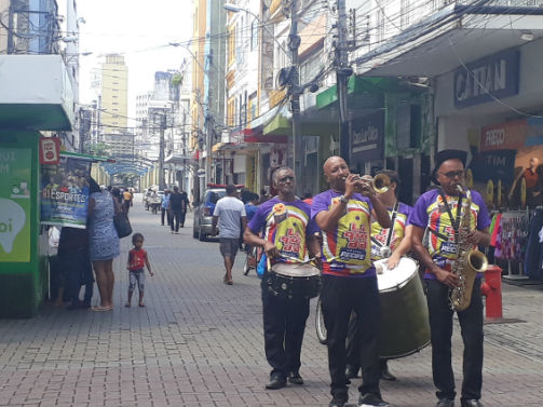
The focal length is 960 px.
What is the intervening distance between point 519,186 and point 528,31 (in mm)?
3595

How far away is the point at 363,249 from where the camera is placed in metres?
7.07

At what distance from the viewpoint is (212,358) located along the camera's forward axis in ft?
30.6

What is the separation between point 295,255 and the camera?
25.1 ft

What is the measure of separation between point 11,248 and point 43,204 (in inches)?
37.6

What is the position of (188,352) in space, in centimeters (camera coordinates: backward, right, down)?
(-970, -84, 150)

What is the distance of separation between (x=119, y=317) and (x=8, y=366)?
376 centimetres

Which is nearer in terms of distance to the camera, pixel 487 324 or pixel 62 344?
pixel 62 344

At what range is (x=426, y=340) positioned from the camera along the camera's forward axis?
26.7 ft

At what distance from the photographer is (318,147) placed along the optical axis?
113 ft

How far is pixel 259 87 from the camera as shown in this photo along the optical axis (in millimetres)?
45484

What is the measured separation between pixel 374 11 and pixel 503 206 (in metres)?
9.71

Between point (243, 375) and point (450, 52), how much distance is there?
11067mm

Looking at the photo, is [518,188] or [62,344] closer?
[62,344]

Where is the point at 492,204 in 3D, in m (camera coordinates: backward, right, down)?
(-19.02, 4.39, 0.02)

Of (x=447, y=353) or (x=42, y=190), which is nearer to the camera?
(x=447, y=353)

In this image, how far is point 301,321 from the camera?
25.5ft

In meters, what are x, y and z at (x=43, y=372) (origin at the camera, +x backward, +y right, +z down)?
(-8.48, -2.00, 1.49)

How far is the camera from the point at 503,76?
17.6 m

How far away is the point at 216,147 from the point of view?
2000 inches

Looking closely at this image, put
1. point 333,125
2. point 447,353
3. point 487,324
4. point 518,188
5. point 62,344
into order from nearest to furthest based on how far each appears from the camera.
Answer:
point 447,353 < point 62,344 < point 487,324 < point 518,188 < point 333,125

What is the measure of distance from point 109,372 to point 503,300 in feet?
27.4

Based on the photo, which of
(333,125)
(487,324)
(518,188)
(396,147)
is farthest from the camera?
(333,125)
